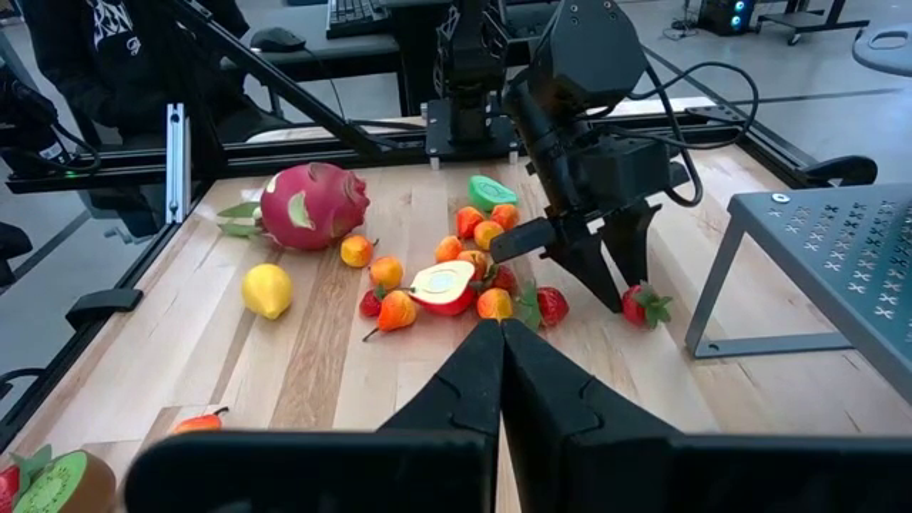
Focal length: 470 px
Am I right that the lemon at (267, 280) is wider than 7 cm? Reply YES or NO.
NO.
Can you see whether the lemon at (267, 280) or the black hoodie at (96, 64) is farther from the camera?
The black hoodie.
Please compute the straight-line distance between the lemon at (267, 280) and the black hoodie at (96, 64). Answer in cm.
103.0 cm.
